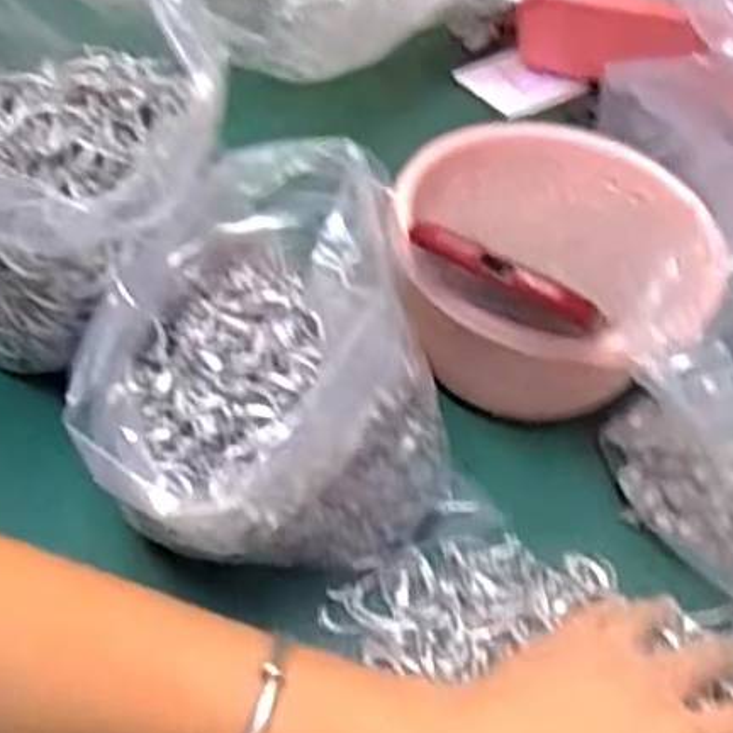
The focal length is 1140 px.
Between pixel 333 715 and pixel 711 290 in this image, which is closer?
pixel 333 715

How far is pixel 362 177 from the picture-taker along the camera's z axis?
45.9 centimetres

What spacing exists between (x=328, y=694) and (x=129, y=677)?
67 mm

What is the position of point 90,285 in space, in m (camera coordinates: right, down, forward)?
(-0.112, -0.033, 0.450)

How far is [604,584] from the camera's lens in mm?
521

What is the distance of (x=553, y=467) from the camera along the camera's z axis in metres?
0.575

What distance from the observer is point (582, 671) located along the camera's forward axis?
41.3cm

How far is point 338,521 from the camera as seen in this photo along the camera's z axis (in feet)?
1.513

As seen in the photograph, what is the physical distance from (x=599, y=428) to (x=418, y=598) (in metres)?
0.127

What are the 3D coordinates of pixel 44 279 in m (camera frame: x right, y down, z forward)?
(-0.129, -0.035, 0.443)

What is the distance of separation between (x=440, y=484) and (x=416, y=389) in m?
0.059

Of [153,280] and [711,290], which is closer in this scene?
[153,280]

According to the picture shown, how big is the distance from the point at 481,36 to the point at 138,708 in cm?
54.6

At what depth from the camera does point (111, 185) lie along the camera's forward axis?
444mm

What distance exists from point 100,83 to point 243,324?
4.68 inches

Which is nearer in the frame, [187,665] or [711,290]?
[187,665]

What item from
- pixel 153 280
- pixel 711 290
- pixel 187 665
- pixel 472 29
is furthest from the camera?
pixel 472 29

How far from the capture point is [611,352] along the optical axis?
19.32 inches

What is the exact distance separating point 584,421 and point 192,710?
26.8 centimetres

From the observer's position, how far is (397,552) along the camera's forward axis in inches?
20.01

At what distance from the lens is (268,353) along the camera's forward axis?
1.417 feet

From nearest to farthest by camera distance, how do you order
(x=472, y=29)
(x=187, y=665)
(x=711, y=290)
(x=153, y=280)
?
(x=187, y=665)
(x=153, y=280)
(x=711, y=290)
(x=472, y=29)

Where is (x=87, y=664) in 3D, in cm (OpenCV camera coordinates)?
(-9.0, 9.7, 35.7)
